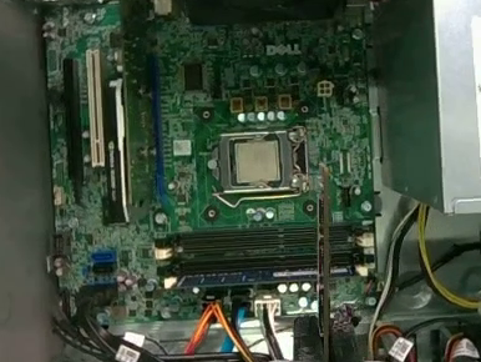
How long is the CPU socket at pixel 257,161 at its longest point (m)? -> around 0.071 metres
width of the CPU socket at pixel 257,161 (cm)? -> around 4.6 centimetres
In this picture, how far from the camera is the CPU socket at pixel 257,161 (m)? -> around 0.371 metres
